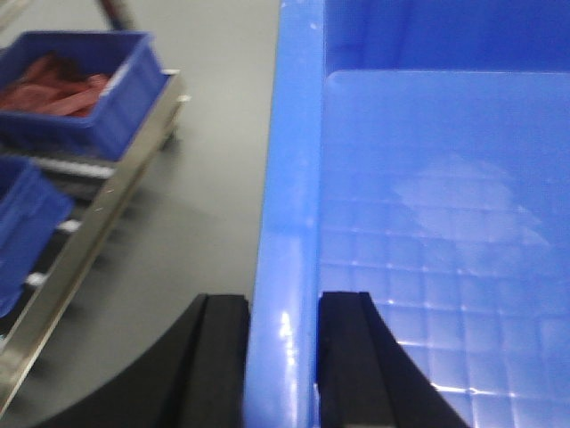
Estimate how far from the lens the point at (93, 299) is. [cm]
=> 115.1 centimetres
Which of the point at (367, 42) and the point at (378, 339) is the camera farther from?
=> the point at (367, 42)
How do the point at (357, 217) and the point at (211, 220) compare, which is closer to the camera?
=> the point at (357, 217)
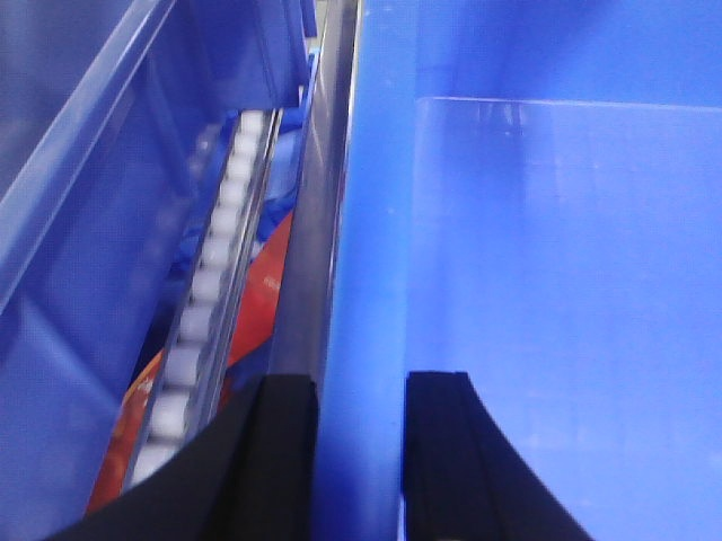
Estimate how far from the lens the point at (446, 63) is. [cm]
=> 31.9 centimetres
Which of the point at (146, 444) and the point at (269, 94) is the camera farther from?
=> the point at (269, 94)
How do the point at (660, 123) and the point at (395, 335) compare, which is closer to the camera?
=> the point at (395, 335)
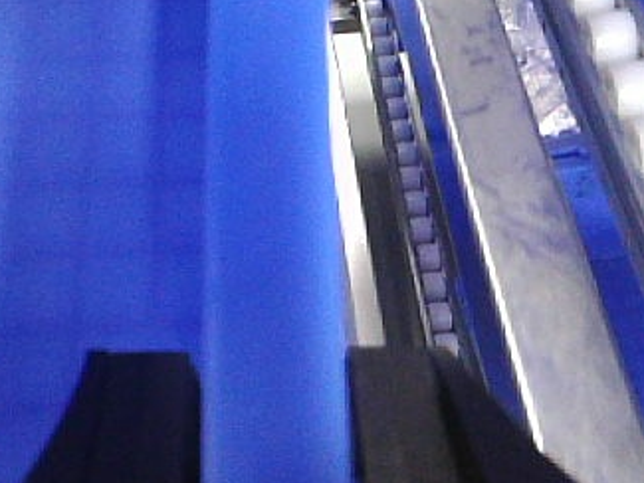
Estimate how far from the lens the point at (115, 224) is. [cm]
=> 28.1 centimetres
Which of the point at (621, 133) and the point at (131, 482) is the camera farther from?
=> the point at (621, 133)
How do the point at (512, 236) and the point at (58, 48) compare, which is closer to the camera?
=> the point at (58, 48)
